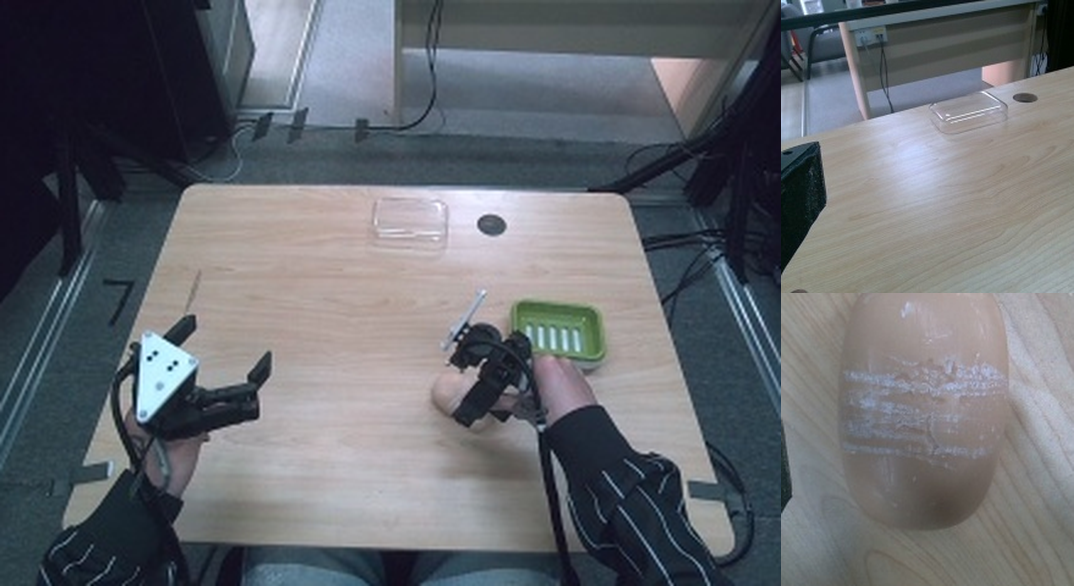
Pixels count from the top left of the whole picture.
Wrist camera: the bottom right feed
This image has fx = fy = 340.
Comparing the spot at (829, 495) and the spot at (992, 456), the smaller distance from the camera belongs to the spot at (992, 456).
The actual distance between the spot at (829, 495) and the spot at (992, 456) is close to 6.9 cm.
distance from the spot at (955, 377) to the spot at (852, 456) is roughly 4.2 cm
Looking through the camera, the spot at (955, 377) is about 10.5 cm away.
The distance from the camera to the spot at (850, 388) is 10.8 cm.
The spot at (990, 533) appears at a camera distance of 14.3 cm.
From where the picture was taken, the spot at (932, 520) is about 11.8 cm away.
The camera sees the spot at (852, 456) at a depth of 11.2 cm.
